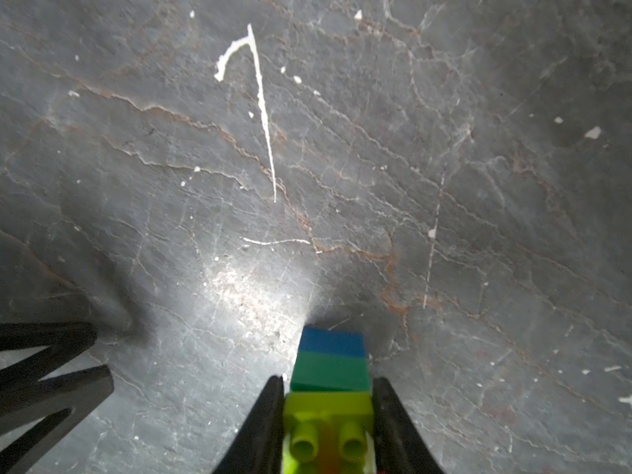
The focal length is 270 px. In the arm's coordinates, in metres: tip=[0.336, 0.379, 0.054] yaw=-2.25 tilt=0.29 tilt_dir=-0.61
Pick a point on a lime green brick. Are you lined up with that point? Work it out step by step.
Lime green brick: pixel (328, 404)
Where the gripper would land: (335, 389)
Offset right in the image ~ -0.002 m
Offset up in the image ~ 0.004 m
Image right, in the arm's axes = (cos(yaw), sin(yaw)) = (cos(-2.25), sin(-2.25)) = (-0.628, -0.778)
Image up, in the arm's axes = (-sin(yaw), cos(yaw)) = (0.778, -0.628)
Move = offset right * image right + offset up * image up = -0.002 * (-0.628, -0.778) + 0.004 * (0.778, -0.628) = (0.004, -0.001) m
Target = tip + move = (0.336, 0.379) + (0.004, -0.001) = (0.340, 0.378) m
Distance to move = sqrt(0.004**2 + (-0.001)**2) = 0.004 m
Lined up (within 0.02 m)? 0.004 < 0.02, so yes
